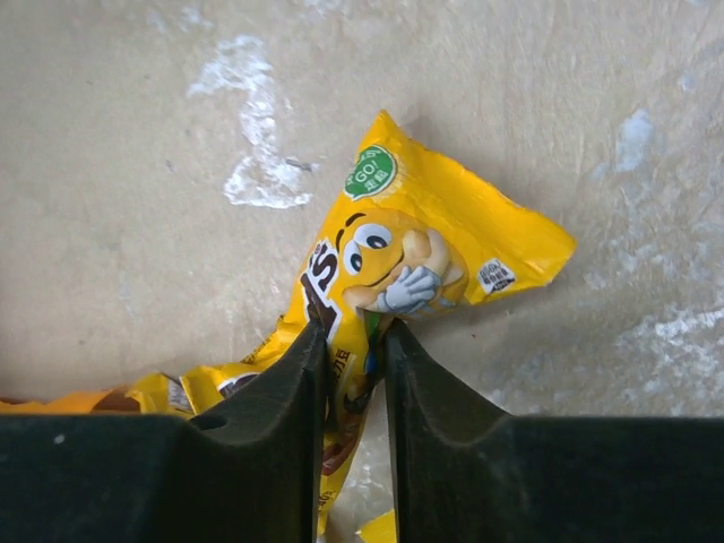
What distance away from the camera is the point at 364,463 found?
178mm

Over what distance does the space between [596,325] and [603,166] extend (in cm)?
4.6

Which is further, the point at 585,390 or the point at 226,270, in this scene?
the point at 226,270

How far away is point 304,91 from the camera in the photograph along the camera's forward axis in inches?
6.25

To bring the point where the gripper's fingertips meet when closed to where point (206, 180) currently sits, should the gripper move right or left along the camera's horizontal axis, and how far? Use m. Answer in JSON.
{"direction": "left", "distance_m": 0.054}

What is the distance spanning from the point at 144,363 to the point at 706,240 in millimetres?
203

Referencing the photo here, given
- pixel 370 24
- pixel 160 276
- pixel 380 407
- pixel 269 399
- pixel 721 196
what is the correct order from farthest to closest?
pixel 160 276
pixel 380 407
pixel 370 24
pixel 721 196
pixel 269 399

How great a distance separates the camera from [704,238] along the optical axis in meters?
0.13

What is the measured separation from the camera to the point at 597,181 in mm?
137

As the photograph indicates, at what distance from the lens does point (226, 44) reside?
0.539 ft

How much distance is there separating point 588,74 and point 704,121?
1.24 inches

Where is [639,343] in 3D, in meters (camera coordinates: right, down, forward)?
(0.080, 0.021, 0.141)

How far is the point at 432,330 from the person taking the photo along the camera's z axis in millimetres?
160

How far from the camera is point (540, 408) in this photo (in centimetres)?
15.4

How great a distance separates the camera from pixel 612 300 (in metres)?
0.14

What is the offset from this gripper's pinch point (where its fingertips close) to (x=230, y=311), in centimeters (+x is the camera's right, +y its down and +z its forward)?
(-4.8, -0.3, 3.5)

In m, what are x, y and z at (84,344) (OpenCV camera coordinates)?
(-0.121, 0.032, 0.212)

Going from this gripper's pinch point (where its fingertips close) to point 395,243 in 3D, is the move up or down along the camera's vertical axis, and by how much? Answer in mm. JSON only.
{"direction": "up", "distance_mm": 25}

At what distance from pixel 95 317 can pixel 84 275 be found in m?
0.02

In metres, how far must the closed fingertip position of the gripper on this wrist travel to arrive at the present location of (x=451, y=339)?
0.03

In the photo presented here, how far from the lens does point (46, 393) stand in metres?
0.23

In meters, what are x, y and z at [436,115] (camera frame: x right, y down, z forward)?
(0.022, -0.046, 0.147)

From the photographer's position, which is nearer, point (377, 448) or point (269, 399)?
point (269, 399)

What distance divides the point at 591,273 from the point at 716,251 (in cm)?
3.1

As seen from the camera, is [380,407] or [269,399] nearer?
[269,399]

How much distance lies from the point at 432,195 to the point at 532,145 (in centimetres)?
3.6

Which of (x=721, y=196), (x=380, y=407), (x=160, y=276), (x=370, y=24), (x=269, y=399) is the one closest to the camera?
(x=269, y=399)
